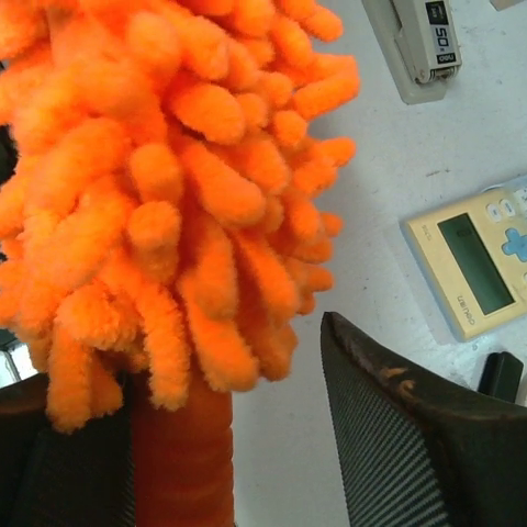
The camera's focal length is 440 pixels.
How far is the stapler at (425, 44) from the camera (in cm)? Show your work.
Physical size ≈ 4.9 cm
Edge pixels: (384, 53), (456, 38)
Apparent size = √((456 - 384)² + (53 - 38)²) = 74 px
Depth = focal length · physical size / apparent size = 440 · 4.9 / 74 = 29.1 cm
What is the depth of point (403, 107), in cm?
29.9
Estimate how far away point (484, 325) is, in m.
0.246
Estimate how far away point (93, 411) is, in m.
0.077
